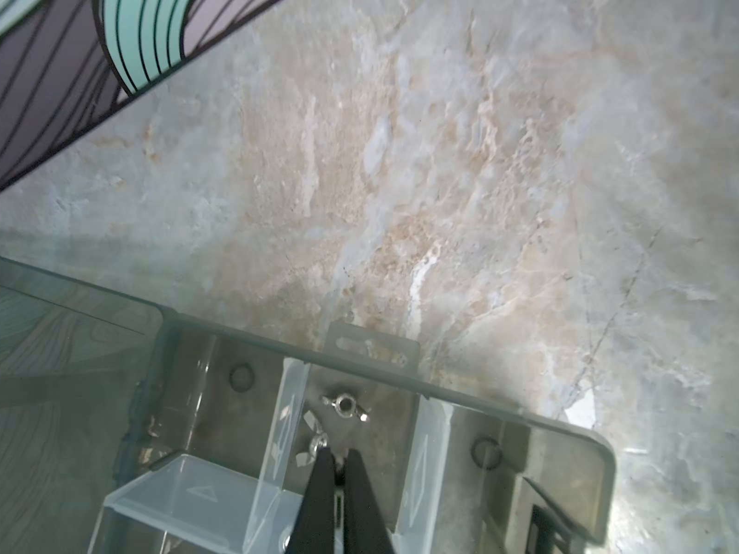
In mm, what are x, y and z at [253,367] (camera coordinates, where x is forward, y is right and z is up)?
(179, -70, -51)

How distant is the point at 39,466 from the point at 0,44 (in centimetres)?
24.3

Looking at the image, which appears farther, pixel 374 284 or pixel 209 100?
pixel 209 100

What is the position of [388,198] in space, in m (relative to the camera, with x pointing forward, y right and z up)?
(0.194, 0.011, 0.045)

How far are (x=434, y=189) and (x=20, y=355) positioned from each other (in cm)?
28.8

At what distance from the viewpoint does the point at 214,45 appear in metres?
0.217

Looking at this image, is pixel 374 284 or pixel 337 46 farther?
pixel 337 46

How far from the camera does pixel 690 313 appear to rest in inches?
7.17

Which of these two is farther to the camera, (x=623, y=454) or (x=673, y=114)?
(x=673, y=114)

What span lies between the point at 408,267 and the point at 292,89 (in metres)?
0.137

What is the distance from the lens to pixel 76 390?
178 mm

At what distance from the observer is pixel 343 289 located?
0.187 m

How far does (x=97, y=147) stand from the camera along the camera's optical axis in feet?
0.672

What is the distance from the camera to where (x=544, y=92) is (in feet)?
0.658

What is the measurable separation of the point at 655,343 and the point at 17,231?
16.08 inches

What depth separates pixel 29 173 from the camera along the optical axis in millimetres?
204

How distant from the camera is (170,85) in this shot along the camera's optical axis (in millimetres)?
211

